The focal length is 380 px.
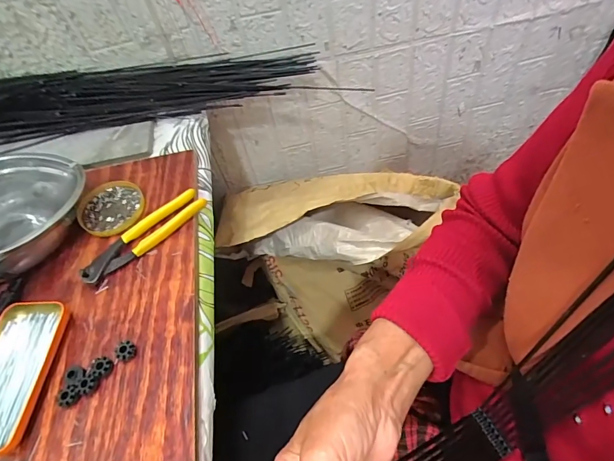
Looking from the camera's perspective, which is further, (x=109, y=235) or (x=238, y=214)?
(x=238, y=214)

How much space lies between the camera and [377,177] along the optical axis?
75.2 cm

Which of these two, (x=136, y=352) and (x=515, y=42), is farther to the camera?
(x=515, y=42)

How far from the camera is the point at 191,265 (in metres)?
0.45

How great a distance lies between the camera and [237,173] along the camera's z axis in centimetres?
94.2

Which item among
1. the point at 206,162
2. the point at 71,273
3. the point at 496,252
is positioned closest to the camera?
the point at 496,252

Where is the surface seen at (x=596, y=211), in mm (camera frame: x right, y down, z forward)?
(135, -9, 178)

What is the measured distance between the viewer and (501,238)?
324 millimetres

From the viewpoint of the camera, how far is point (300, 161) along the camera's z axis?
37.04 inches

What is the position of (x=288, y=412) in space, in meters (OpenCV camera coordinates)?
(-0.025, 0.243, 0.510)

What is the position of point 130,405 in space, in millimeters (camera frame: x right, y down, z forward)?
(-170, 168, 367)

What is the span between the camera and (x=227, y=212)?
0.86m

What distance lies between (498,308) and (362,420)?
21.0 cm

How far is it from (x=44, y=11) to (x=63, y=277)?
444 mm

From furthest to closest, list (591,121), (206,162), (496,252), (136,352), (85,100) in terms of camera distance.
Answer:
(85,100), (206,162), (136,352), (496,252), (591,121)

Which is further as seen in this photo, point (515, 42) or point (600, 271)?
point (515, 42)

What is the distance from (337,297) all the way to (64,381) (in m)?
0.68

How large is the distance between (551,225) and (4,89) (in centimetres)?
83.6

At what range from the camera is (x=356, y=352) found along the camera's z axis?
0.932ft

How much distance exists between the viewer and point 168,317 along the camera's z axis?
1.366 feet

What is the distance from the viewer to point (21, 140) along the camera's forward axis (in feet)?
2.10

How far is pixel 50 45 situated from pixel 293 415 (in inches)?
27.85

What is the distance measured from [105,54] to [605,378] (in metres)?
0.79
